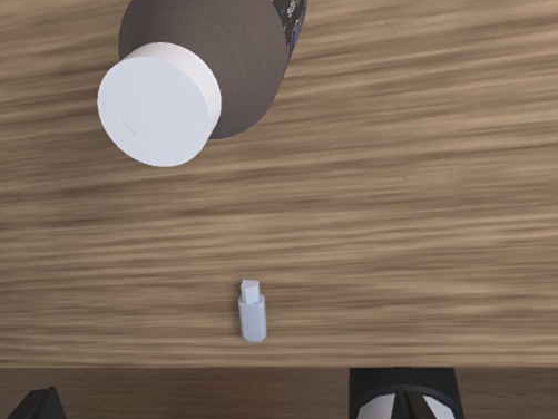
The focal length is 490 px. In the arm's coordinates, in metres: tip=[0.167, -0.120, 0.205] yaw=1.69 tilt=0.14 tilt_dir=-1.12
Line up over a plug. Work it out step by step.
Plug: at (252, 311)
Going straight down, the gripper lands at: (308, 74)
Error right in the image ≈ -0.034 m
Error up in the image ≈ -0.172 m
Image right, in the arm's axes = (cos(yaw), sin(yaw)) = (cos(1.69), sin(1.69)) = (-0.119, 0.993)
Image up, in the arm's axes = (-sin(yaw), cos(yaw)) = (-0.993, -0.119)
Move = error right × image right + error up × image up = -0.034 × (-0.119, 0.993) + (-0.172) × (-0.993, -0.119) = (0.175, -0.013) m
New position = tip + move = (0.167, -0.120) + (0.175, -0.013) = (0.342, -0.133) m
Distance to move = √(0.175² + (-0.013)²) = 0.175 m
Already lined up (within 0.02 m)? 0.175 ≥ 0.02, so no
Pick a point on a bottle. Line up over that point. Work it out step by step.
Bottle: at (202, 54)
Going straight down, the gripper lands at: (308, 74)
Error right in the image ≈ -0.021 m
Error up in the image ≈ 0.047 m
Image right, in the arm's axes = (cos(yaw), sin(yaw)) = (cos(1.69), sin(1.69)) = (-0.119, 0.993)
Image up, in the arm's axes = (-sin(yaw), cos(yaw)) = (-0.993, -0.119)
Move = error right × image right + error up × image up = -0.021 × (-0.119, 0.993) + 0.047 × (-0.993, -0.119) = (-0.044, -0.026) m
New position = tip + move = (0.167, -0.120) + (-0.044, -0.026) = (0.123, -0.146) m
Distance to move = √((-0.044)² + (-0.026)²) = 0.051 m
Already lined up (within 0.02 m)? 0.051 ≥ 0.02, so no
